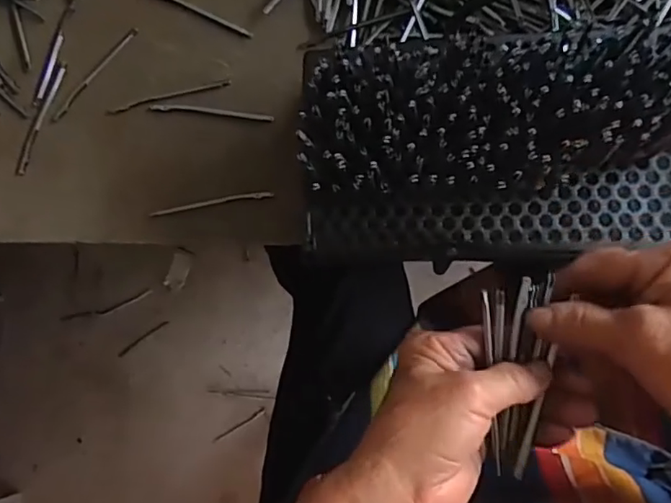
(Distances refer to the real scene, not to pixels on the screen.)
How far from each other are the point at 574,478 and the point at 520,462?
0.05m

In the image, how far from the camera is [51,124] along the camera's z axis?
48.7 cm

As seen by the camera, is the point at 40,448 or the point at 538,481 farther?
the point at 40,448

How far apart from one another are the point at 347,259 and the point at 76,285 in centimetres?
72.7

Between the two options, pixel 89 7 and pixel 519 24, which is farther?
pixel 89 7

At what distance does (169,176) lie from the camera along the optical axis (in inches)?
18.85

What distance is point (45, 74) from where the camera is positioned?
1.621 feet

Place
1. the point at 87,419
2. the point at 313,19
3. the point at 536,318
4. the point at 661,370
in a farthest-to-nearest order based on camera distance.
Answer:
the point at 87,419
the point at 313,19
the point at 536,318
the point at 661,370

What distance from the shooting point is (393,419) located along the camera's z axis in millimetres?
283

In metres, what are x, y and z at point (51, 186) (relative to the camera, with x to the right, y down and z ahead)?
(-0.243, -0.056, 0.482)

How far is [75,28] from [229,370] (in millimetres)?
620

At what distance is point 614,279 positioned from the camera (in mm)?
296

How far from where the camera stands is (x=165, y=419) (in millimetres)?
987

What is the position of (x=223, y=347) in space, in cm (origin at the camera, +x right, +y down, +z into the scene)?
(-19.2, 16.4, 97.0)

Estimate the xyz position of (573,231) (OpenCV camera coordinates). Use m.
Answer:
(0.148, -0.012, 0.354)

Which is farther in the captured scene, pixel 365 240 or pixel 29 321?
pixel 29 321

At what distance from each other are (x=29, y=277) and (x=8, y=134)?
0.61 m

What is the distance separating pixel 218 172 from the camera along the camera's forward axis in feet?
1.55

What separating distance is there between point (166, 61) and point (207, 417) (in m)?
0.66

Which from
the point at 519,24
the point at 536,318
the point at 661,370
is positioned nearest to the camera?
the point at 661,370

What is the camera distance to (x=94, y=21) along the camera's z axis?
1.620 ft

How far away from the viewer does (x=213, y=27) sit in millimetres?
482

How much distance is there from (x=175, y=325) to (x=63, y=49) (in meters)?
0.58
